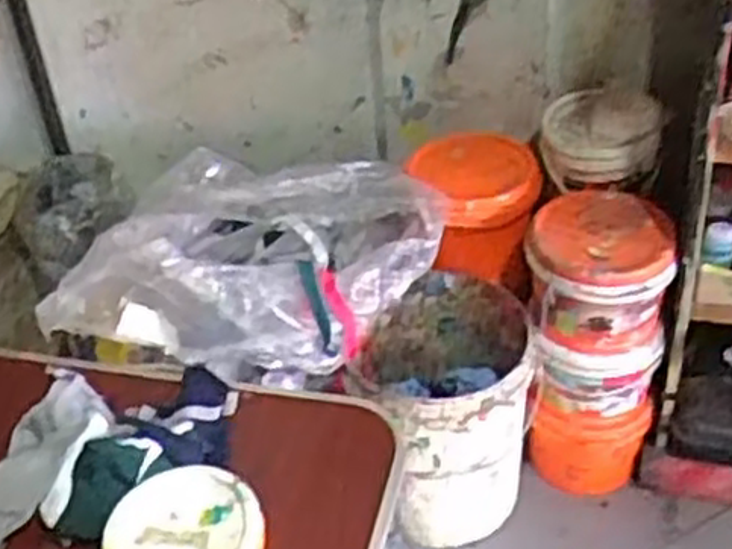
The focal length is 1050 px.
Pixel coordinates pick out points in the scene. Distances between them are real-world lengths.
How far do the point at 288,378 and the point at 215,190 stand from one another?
1.101 ft

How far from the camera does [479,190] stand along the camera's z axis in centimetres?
168.7

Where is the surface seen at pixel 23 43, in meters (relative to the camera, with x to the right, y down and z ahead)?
(-0.682, -0.460, 2.063)

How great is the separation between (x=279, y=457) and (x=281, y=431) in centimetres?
2.9

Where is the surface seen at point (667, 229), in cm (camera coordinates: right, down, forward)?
(44.0, -6.5, 155.2)

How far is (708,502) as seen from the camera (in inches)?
71.30

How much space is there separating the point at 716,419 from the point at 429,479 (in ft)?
1.542

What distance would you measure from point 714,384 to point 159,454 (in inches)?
39.58

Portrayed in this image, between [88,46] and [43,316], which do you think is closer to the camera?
[43,316]

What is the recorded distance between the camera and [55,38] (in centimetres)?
206.2

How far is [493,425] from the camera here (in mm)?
1599

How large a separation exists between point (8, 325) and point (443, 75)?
1.025m

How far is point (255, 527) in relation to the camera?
2.772ft

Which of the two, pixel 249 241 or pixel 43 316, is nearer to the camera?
pixel 43 316

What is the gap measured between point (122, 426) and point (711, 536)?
3.666ft

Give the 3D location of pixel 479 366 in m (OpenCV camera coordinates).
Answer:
(0.194, 0.157, 1.809)

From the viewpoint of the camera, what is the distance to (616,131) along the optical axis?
1.670 m

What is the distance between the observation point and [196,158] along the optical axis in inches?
67.33

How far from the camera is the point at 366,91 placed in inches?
75.53

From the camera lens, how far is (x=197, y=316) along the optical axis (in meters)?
1.523

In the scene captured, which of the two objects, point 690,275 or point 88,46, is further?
point 88,46

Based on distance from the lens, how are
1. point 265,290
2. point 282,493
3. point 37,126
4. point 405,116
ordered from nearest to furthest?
point 282,493, point 265,290, point 405,116, point 37,126

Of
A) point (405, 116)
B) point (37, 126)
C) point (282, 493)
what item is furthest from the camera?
point (37, 126)
